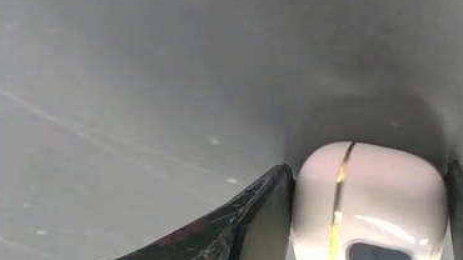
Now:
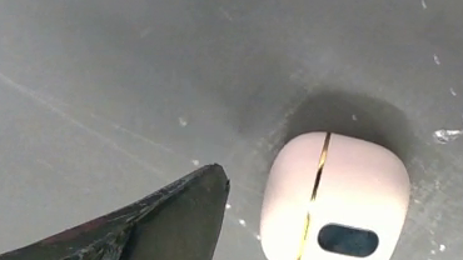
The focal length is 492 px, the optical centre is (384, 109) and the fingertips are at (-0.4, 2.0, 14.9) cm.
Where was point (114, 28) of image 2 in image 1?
[133, 48]
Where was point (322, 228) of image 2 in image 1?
[349, 245]
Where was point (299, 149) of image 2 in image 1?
[322, 162]
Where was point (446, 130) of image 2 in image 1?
out of view
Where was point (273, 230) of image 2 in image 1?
[305, 246]
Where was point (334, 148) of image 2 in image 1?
[357, 159]
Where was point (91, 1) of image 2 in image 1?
[107, 23]
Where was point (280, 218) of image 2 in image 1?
[313, 237]
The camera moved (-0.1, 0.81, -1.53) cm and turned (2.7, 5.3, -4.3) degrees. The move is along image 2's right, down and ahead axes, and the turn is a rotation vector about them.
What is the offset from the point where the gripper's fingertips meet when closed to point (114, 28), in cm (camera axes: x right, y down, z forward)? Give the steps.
Same point in image 1: (133, 48)
Lens distortion: small
Without the rotation = (133, 48) rotated by (-2.7, -5.3, 4.3) degrees = (79, 48)
Shift in x = 79 − 114 = -35 px
Pixels from centre = 79 − 384 = -305 px
Depth = (focal length × move right − pixels from centre × move ahead) / shift = (492 × (-0.1) − (-305) × (-1.53)) / (-35) = (-49.2 − 466.65) / (-35) = -515.85 / (-35) = 14.7 cm
Right of the camera = (x − centre x) × depth / focal length = (114 − 384) × 14.7 / 492 = -8.1 cm
Down from the camera = (y − centre y) × depth / focal length = (28 − 109) × 14.7 / 492 = -2.4 cm
From the fingertips = (right, down, depth) − fingertips = (-8.1, -2.4, 14.7) − (-0.4, 2.0, 14.9) = (-7.7, -4.4, -0.2) cm
Is that point where the fingertips would close? no
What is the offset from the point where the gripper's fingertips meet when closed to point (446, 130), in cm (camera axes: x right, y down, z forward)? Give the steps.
Same point in image 1: out of view, so can't triangulate
Estimated depth ≈ 15.9 cm
Right of the camera = (x − centre x) × depth / focal length = (446 − 384) × 15.9 / 492 = 2.0 cm
Down from the camera = (y − centre y) × depth / focal length = (130 − 109) × 15.9 / 492 = 0.7 cm
From the fingertips = (right, down, depth) − fingertips = (2.0, 0.7, 15.9) − (-0.4, 2.0, 14.9) = (2.4, -1.3, 1.0) cm
Is that point where the fingertips would close? no
